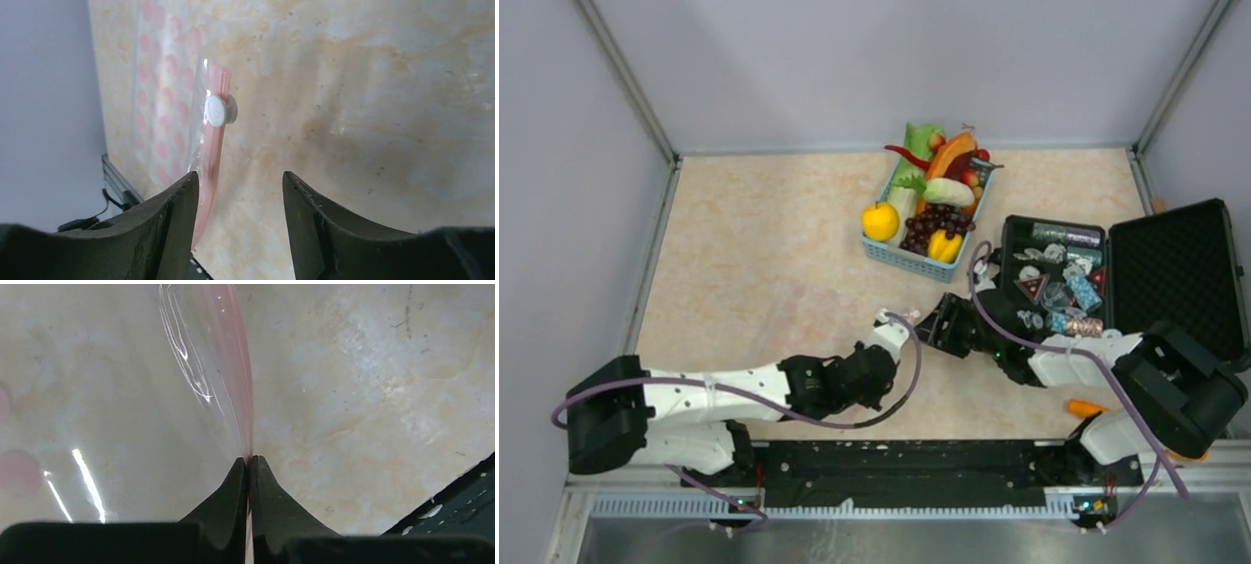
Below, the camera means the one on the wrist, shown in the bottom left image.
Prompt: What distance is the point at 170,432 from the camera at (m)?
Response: Approx. 0.194m.

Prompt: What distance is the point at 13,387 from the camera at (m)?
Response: Approx. 0.187m.

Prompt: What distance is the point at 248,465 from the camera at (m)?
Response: Approx. 0.135m.

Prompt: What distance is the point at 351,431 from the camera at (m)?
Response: Approx. 0.198m.

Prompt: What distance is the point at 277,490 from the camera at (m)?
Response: Approx. 0.106m.

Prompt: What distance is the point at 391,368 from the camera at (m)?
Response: Approx. 0.194m.

